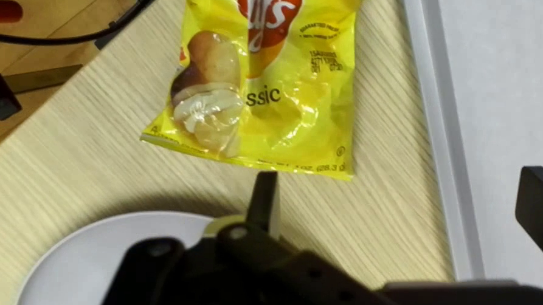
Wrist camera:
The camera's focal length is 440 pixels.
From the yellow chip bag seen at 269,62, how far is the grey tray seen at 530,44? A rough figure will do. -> They're about 15 centimetres apart.
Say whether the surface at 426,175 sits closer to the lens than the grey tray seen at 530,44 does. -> No
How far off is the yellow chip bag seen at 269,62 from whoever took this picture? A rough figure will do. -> The camera is 23 centimetres from the yellow chip bag seen at 269,62.
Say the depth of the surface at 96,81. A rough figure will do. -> Estimated at 30 centimetres.
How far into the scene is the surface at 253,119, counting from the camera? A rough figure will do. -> About 24 centimetres.
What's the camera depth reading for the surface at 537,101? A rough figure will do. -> The depth is 25 centimetres.
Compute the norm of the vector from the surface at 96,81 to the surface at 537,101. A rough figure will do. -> About 28 centimetres apart.
